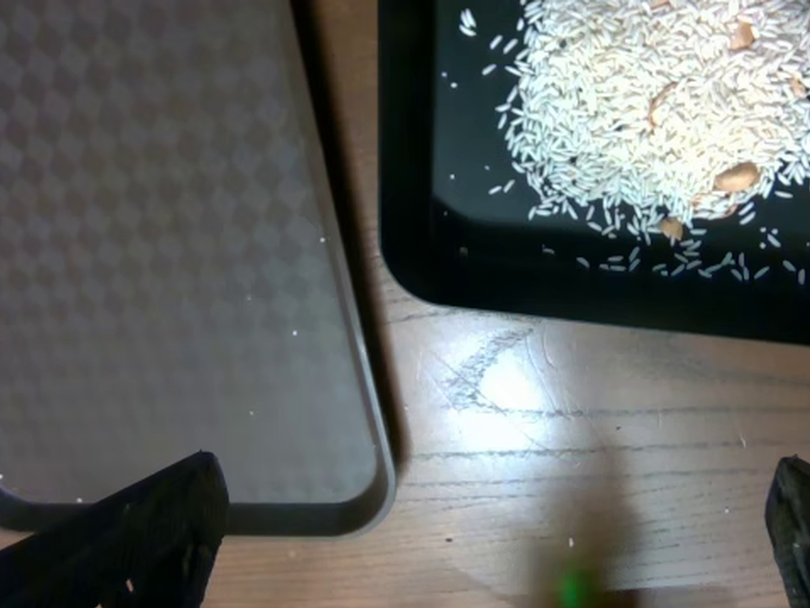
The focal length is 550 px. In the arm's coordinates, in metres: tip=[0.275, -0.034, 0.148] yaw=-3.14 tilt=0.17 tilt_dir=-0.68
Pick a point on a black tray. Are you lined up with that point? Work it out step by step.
Black tray: pixel (463, 243)
Going straight down, the gripper lands at: (538, 267)
Offset right in the picture ≈ -0.034 m
Offset up in the picture ≈ 0.010 m
Picture right, in the arm's axes = (cos(yaw), sin(yaw)) = (cos(-3.14), sin(-3.14)) = (-1.000, -0.002)
Picture up, in the arm's axes = (-sin(yaw), cos(yaw)) = (0.002, -1.000)
Move = offset right × picture right + offset up × picture up = -0.034 × (-1.000, -0.002) + 0.010 × (0.002, -1.000) = (0.034, -0.010) m
New position = tip + move = (0.275, -0.034) + (0.034, -0.010) = (0.309, -0.044) m
Distance to move = √(0.034² + (-0.010)²) = 0.035 m
Lined up (within 0.02 m)? 0.035 ≥ 0.02, so no
